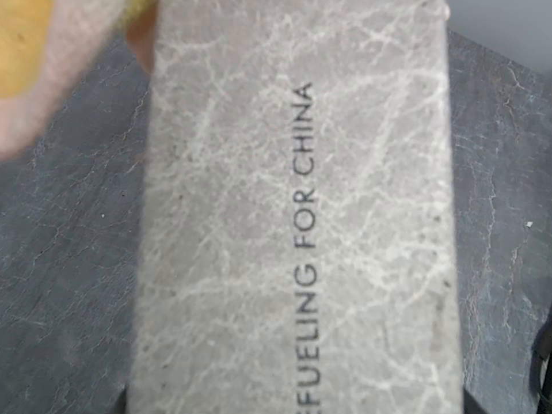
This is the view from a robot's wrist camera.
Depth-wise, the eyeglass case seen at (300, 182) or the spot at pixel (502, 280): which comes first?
The eyeglass case seen at (300, 182).
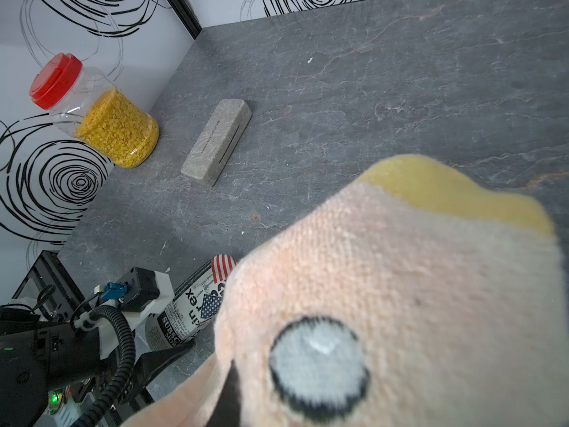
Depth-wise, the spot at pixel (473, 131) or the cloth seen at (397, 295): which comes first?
The cloth seen at (397, 295).
